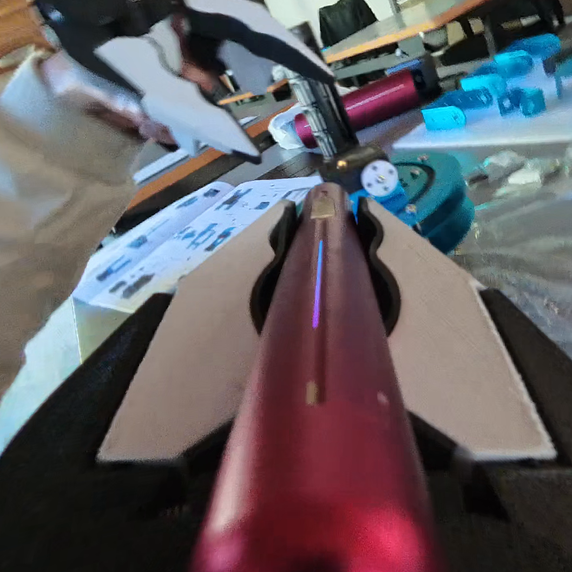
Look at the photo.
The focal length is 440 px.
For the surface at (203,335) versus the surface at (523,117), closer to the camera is the surface at (203,335).
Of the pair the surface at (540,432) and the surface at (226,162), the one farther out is the surface at (226,162).
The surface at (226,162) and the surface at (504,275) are 111.9 cm apart.
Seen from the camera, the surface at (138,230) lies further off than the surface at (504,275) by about 51.7 cm.
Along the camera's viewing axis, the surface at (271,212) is 12.2 cm out.
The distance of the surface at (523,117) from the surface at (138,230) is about 61.5 cm.
